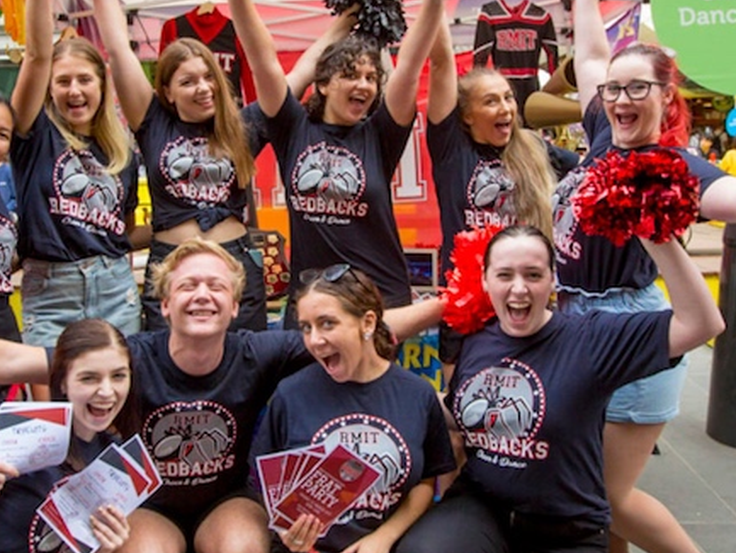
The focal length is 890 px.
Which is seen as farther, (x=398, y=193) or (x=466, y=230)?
(x=398, y=193)

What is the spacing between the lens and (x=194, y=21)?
647 cm

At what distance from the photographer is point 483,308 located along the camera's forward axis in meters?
2.82

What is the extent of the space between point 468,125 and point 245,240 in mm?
984

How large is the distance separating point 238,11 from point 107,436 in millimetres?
1653

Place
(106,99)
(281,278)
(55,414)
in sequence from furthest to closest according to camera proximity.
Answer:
1. (281,278)
2. (106,99)
3. (55,414)

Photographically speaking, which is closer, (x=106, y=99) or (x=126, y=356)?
(x=126, y=356)

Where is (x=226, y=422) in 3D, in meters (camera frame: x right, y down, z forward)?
(-0.46, 0.47, 2.82)

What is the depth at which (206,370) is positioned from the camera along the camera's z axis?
9.16ft

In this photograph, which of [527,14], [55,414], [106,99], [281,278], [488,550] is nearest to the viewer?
[55,414]

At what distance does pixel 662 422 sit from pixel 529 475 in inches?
20.3

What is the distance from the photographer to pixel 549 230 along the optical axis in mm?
3425

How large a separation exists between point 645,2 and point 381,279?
4.34 m

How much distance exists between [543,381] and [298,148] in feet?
4.52

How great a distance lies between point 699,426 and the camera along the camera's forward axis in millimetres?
5266

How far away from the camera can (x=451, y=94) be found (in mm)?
3398

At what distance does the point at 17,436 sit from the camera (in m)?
2.04

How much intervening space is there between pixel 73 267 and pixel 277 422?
1091 mm

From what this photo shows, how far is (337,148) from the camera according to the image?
3374mm

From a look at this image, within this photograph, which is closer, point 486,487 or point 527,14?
point 486,487

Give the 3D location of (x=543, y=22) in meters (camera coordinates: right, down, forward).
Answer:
(1.26, -1.83, 6.54)

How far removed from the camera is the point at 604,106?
289cm

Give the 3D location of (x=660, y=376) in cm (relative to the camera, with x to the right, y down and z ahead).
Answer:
(90, 31, 280)
